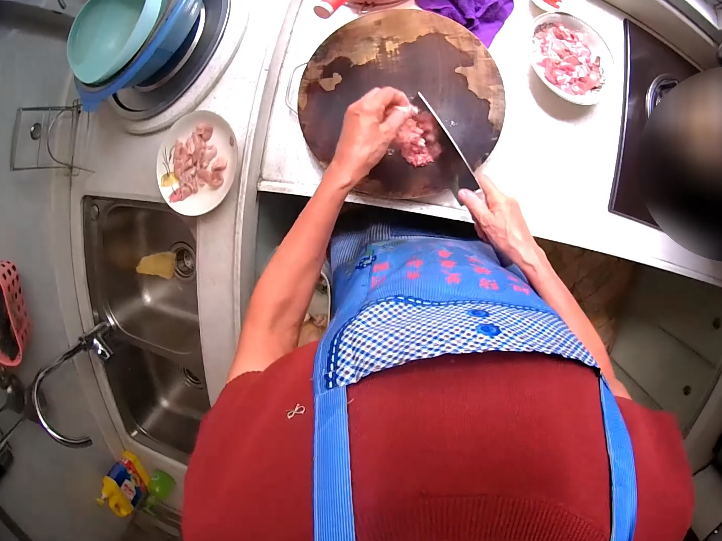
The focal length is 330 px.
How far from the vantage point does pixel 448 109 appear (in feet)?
1.439

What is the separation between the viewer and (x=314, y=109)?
0.460m

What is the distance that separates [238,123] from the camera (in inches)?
18.64

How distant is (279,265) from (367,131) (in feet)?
0.560

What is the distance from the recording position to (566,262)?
44.94 inches

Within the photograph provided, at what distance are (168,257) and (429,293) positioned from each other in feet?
2.437

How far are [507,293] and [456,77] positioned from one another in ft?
1.158

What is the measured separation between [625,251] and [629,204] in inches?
3.75

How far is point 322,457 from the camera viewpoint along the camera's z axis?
16.2cm

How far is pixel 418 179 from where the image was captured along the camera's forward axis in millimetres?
479

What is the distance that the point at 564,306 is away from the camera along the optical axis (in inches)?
13.17

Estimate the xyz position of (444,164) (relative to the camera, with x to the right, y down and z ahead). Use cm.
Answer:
(12.2, -16.1, 46.1)

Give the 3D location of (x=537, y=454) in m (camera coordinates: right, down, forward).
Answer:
(0.095, 0.106, 0.141)

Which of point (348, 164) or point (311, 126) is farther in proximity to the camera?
point (311, 126)

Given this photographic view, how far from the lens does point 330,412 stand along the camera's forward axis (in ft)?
0.606

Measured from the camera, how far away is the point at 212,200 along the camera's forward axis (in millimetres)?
493

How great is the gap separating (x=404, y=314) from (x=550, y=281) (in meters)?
0.217

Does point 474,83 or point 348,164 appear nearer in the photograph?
point 348,164

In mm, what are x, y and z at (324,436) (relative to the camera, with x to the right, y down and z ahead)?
(-24, 97, 173)

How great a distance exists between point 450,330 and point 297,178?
0.413m
